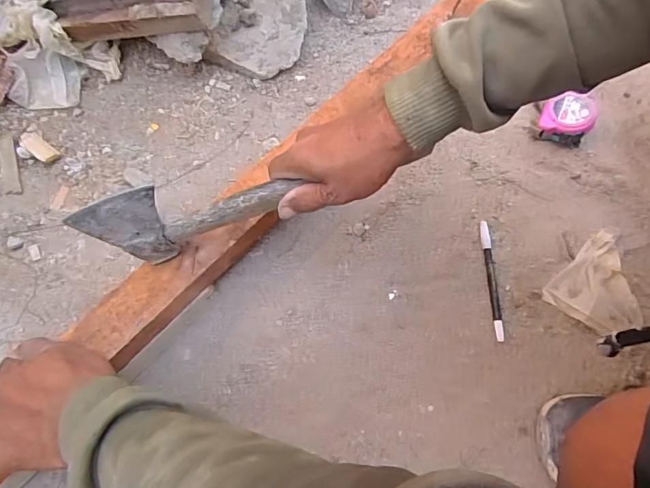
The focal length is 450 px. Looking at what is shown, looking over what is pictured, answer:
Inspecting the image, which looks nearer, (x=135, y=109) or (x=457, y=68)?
(x=457, y=68)

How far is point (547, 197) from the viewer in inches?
22.65

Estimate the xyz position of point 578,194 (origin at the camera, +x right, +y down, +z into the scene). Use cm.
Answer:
(32.6, -6.3, 57.7)

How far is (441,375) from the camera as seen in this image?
1.626ft

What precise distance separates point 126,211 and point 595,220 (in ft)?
1.787

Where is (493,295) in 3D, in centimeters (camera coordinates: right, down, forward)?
(19.5, 6.0, 52.0)

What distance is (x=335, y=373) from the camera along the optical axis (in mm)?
490

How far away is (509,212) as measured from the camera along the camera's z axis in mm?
567

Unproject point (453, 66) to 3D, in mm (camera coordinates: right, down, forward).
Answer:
(93, -128, 324)

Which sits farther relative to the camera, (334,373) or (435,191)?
(435,191)

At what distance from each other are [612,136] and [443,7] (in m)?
0.289

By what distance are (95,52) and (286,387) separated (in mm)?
519

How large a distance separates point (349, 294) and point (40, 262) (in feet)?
1.213

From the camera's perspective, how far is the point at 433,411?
0.482 m

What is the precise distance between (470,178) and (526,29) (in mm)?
289

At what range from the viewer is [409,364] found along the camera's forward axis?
0.498m

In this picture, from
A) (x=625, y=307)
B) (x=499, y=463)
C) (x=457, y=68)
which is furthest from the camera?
(x=625, y=307)

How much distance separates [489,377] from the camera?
500mm

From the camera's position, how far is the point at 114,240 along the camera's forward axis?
40.6 centimetres

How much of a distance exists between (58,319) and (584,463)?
1.720ft

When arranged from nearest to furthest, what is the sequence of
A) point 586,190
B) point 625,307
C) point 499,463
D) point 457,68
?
1. point 457,68
2. point 499,463
3. point 625,307
4. point 586,190

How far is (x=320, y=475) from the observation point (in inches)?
8.63
